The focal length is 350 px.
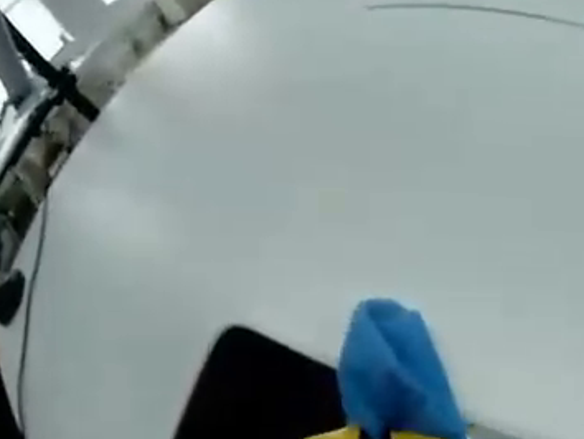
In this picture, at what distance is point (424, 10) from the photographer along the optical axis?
0.916 ft

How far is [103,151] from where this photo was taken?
432 mm

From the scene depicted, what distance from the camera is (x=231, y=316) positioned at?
0.609 feet

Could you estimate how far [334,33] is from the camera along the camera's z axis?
0.312 meters

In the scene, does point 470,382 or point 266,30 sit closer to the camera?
point 470,382

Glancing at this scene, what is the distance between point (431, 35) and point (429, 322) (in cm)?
24.0

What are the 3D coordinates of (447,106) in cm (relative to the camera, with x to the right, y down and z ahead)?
(9.5, -7.5, 19.8)

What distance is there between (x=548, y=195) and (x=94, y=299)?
335 mm

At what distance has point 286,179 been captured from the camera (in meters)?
0.222

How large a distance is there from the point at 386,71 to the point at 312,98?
0.060 metres

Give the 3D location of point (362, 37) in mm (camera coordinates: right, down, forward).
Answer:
(56, -171, 287)

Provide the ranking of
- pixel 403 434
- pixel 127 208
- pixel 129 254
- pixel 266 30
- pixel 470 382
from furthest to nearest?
pixel 266 30, pixel 127 208, pixel 129 254, pixel 470 382, pixel 403 434

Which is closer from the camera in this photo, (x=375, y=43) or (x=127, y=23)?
(x=375, y=43)

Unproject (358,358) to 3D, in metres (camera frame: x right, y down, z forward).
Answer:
(0.022, 0.048, 0.111)

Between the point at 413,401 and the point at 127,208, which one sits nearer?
the point at 413,401

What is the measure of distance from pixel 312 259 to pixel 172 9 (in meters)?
4.842

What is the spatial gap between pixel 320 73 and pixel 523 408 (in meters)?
0.274

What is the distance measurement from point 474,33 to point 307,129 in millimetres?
163

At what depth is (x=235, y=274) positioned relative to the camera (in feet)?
0.657

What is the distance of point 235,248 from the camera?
211 millimetres

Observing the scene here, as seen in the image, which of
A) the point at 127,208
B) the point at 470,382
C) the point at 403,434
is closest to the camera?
the point at 403,434

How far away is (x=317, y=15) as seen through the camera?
1.174 ft

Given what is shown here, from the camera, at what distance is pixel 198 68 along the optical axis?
0.415 metres
